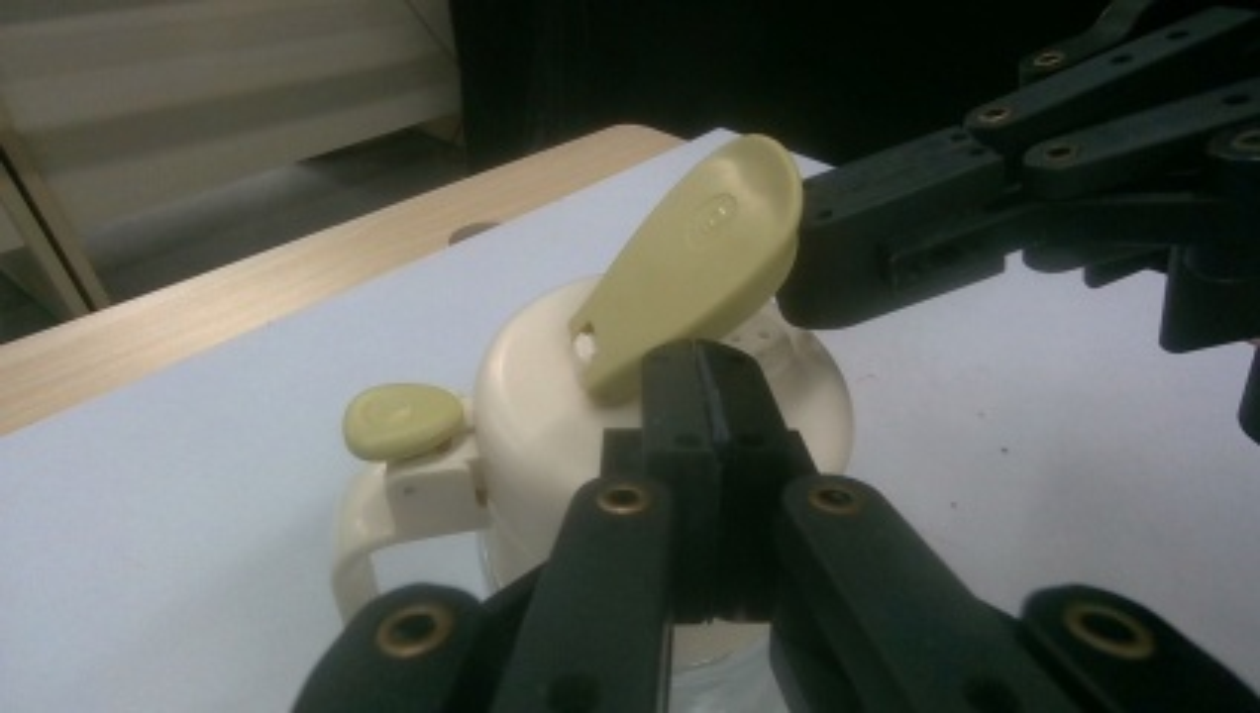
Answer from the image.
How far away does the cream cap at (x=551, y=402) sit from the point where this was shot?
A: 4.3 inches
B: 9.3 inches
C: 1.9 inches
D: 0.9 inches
A

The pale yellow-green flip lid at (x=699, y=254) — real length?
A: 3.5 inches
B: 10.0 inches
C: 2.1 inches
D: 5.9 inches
C

